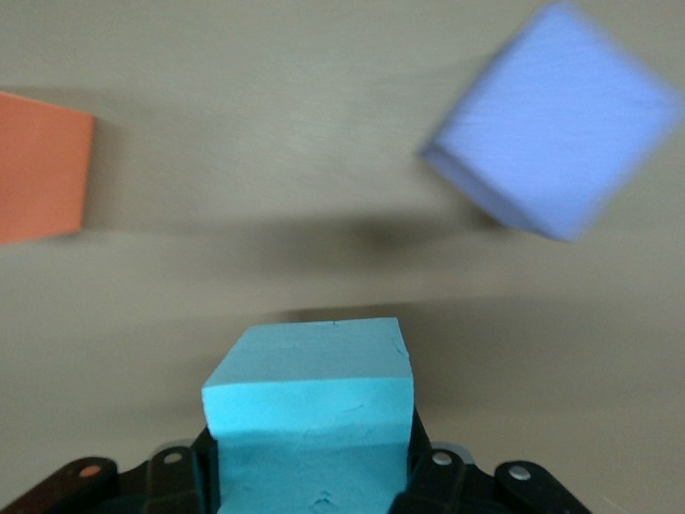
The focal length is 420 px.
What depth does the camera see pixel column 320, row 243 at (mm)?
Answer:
About 211 mm.
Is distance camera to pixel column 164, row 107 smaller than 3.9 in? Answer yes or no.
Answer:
No.
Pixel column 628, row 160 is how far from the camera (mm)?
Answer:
About 142 mm.
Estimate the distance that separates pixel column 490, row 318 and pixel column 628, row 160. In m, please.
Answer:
About 0.101 m.
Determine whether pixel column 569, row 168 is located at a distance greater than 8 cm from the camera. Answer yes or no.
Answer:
Yes.
